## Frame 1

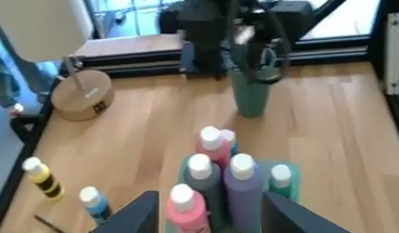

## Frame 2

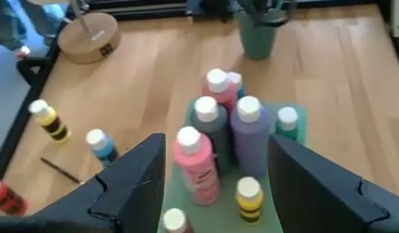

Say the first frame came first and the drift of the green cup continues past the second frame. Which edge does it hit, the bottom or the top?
the top
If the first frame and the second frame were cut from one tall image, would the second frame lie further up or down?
down
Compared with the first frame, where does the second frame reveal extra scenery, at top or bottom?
bottom
